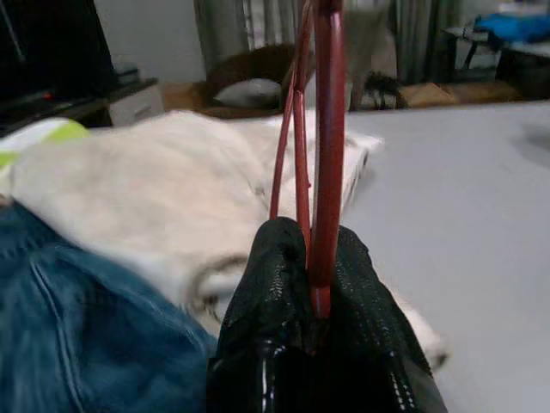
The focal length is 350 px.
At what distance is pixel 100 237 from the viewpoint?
216 millimetres

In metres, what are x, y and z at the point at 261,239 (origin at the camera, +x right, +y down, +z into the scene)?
(-0.003, 0.008, 0.080)

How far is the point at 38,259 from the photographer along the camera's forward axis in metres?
0.190

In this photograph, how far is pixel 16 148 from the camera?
18.99 inches

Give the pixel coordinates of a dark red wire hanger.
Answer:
(325, 128)

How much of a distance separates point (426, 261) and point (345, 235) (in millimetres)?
229

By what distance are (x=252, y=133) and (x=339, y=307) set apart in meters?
0.391

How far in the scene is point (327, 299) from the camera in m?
0.064

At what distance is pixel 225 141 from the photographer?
35.8cm

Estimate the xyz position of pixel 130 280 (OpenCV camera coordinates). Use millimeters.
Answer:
(-78, 41, 185)

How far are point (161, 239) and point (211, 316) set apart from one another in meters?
0.062

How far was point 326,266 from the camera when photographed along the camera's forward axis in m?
0.063

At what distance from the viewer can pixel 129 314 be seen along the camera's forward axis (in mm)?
179

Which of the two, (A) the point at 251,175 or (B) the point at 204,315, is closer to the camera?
(B) the point at 204,315

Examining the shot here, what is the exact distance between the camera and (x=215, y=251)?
205mm

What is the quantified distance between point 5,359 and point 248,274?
0.155 metres

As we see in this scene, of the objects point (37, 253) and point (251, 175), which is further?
point (251, 175)

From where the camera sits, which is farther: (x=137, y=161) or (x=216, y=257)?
(x=137, y=161)
